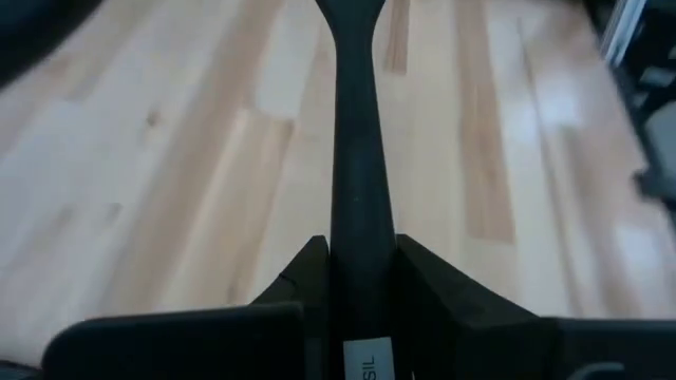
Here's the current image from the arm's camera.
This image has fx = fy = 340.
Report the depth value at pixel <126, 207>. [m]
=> Roughly 0.214 metres.
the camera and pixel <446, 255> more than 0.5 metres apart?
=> No.
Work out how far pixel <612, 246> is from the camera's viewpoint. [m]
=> Roughly 0.260 metres.
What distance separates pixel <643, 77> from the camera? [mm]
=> Roughly 514 millimetres.
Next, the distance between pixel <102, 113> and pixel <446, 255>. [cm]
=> Roughly 26.5 centimetres.
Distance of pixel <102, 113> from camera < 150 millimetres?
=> No.
